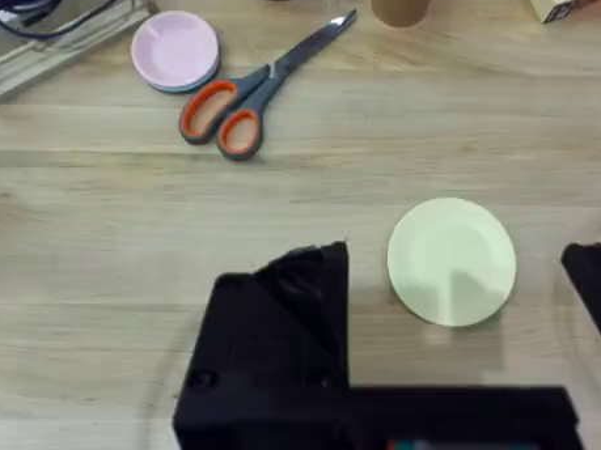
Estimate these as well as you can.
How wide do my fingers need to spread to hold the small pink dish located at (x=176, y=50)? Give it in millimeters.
The small pink dish located at (x=176, y=50): about 83 mm.
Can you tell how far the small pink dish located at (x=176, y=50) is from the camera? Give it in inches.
Around 17.9 in.
